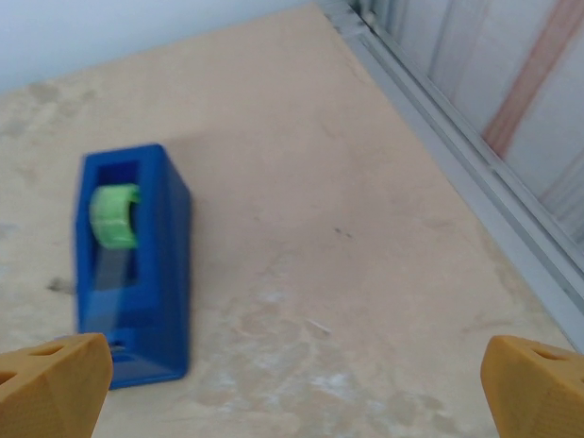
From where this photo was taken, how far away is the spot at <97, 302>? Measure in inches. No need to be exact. 8 in
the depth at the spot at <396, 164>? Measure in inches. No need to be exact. 13 in
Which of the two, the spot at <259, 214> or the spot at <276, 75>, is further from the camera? The spot at <276, 75>
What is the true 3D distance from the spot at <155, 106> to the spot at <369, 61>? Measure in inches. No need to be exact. 9 in
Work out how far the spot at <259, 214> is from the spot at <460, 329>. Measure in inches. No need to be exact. 7 in
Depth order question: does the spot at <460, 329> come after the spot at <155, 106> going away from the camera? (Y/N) N
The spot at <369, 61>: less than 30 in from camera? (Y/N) Y
